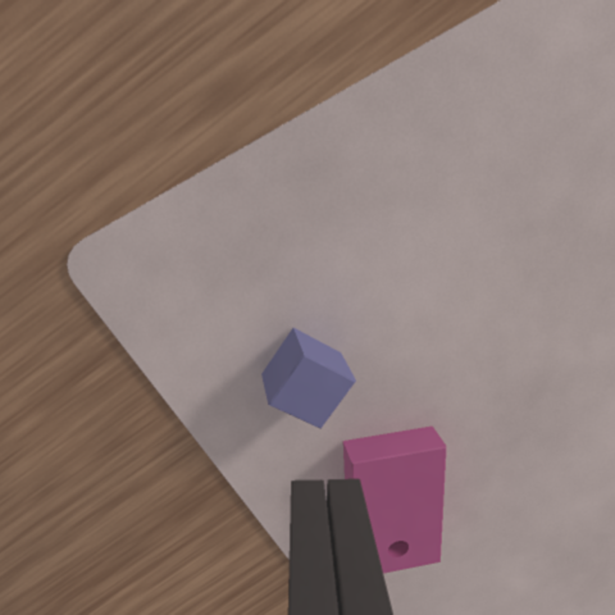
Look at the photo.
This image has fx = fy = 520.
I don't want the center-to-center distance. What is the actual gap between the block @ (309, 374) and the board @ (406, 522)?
~26 millimeters
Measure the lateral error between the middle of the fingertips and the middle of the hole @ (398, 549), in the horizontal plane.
~96 millimeters
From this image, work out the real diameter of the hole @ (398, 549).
~9 millimeters
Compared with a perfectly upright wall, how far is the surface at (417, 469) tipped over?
~90°
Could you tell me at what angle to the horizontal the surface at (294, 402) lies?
~0°
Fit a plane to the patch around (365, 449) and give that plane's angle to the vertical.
~0°
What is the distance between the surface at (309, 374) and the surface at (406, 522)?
~88 millimeters
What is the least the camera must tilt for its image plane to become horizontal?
~25°
